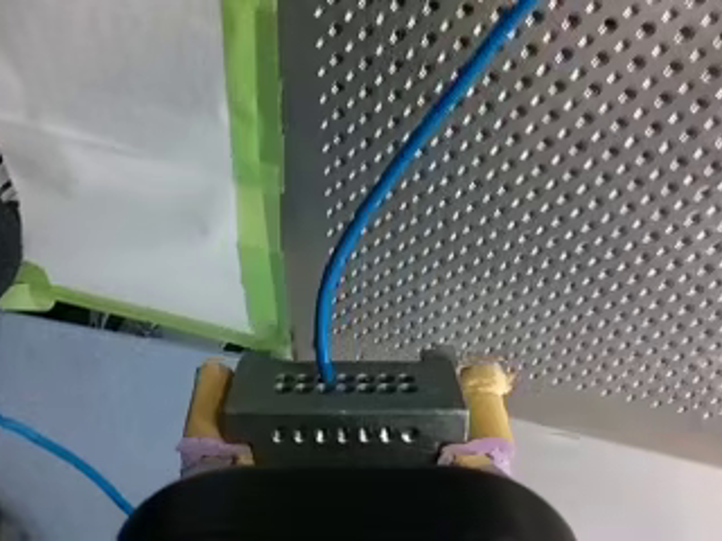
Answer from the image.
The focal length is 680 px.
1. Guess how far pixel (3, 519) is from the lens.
989 mm
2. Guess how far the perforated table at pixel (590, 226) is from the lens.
480 mm
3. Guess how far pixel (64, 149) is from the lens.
603 mm
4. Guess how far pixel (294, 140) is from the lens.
501 mm
